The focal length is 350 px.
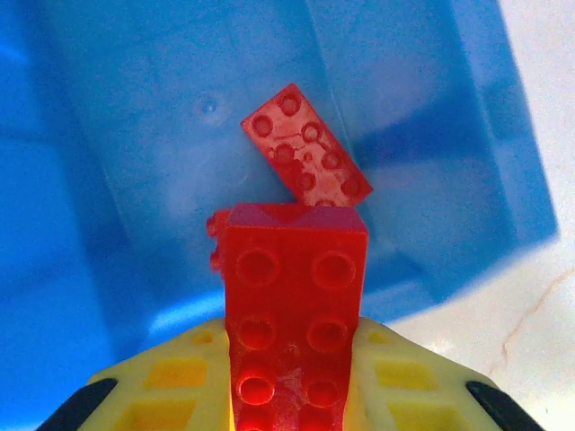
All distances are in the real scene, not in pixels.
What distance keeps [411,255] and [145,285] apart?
0.431ft

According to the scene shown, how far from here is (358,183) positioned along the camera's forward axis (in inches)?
6.52

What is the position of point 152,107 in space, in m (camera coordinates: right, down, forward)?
(-0.067, -0.055, 0.178)

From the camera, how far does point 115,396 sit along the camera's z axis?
5.9 centimetres

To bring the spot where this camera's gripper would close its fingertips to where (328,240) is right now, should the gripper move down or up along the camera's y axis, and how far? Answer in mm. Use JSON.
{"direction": "up", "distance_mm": 28}

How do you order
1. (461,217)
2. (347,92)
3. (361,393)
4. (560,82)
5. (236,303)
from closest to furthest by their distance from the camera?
1. (361,393)
2. (236,303)
3. (461,217)
4. (347,92)
5. (560,82)

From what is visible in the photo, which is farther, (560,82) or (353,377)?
(560,82)

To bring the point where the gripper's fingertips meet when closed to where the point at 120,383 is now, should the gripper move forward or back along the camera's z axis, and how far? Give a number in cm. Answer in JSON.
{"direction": "back", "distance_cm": 3.1}

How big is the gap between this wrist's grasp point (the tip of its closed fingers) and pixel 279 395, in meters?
0.01

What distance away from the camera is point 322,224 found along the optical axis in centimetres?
8.1

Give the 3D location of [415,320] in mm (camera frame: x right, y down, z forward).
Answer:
(73, 59, 198)

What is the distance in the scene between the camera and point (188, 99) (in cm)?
17.8

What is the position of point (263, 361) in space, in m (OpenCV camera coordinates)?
(-0.005, 0.036, 0.086)

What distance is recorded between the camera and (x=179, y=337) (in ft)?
0.27

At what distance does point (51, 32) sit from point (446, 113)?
18.7 centimetres

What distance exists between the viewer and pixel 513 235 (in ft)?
0.27

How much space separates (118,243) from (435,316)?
0.17 metres

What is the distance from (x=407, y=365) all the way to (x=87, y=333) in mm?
111

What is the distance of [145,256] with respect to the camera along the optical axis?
0.604 feet

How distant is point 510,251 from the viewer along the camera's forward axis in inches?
3.36

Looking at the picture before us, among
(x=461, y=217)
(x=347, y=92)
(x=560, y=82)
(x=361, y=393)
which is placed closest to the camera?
(x=361, y=393)

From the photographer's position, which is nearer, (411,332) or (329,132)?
(329,132)

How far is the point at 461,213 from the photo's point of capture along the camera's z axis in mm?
103

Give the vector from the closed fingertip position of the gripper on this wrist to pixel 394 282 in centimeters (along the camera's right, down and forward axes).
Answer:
(4.2, -0.7, 4.6)

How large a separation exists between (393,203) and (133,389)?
0.12 m

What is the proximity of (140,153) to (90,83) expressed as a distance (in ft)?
0.14

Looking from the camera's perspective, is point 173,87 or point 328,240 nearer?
point 328,240
